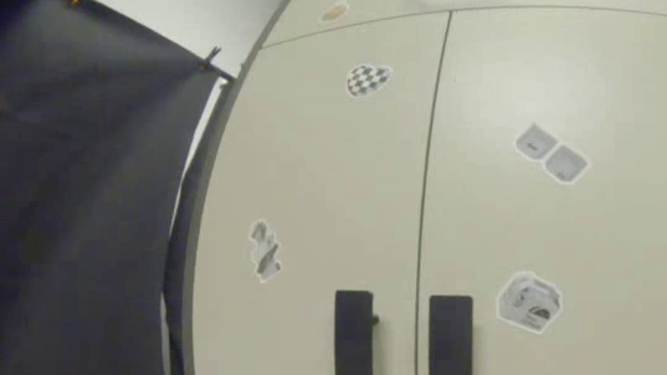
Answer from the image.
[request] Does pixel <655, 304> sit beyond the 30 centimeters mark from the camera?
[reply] no
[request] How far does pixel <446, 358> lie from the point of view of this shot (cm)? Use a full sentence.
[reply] Pixel <446, 358> lies at roughly 21.7 centimeters from the camera.
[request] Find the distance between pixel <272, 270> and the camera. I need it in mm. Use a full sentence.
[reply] In camera coordinates, pixel <272, 270> has a depth of 338 millimeters.
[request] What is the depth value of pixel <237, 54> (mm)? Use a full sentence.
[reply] Looking through the camera, pixel <237, 54> is about 557 millimeters away.
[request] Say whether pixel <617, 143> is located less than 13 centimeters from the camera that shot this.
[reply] no
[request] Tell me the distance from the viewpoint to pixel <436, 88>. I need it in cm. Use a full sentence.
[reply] The range from the camera to pixel <436, 88> is 32.9 centimeters.
